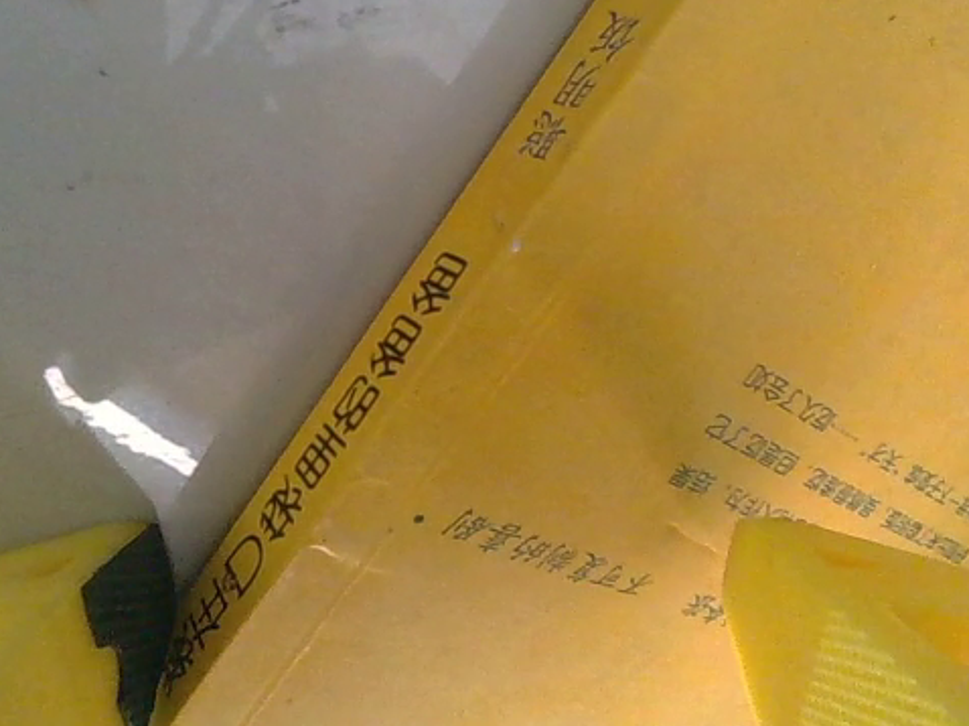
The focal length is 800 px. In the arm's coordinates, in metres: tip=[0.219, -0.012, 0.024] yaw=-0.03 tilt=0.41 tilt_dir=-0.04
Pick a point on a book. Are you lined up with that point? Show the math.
Book: at (757, 183)
Going straight down, the gripper lands at: (447, 555)
Offset right in the picture ≈ 0.035 m
Offset up in the picture ≈ 0.042 m
Picture right, in the arm's axes = (cos(yaw), sin(yaw)) = (cos(-0.03), sin(-0.03)) = (1.000, -0.030)
Picture up, in the arm's axes = (-sin(yaw), cos(yaw)) = (0.030, 1.000)
Move = offset right * picture right + offset up * picture up = 0.035 * (1.000, -0.030) + 0.042 * (0.030, 1.000) = (0.036, 0.041) m
New position = tip + move = (0.219, -0.012) + (0.036, 0.041) = (0.255, 0.029) m
Length of the move = sqrt(0.036^2 + 0.041^2) = 0.055 m
Lined up (within 0.02 m)? 0.055 >= 0.02, so no
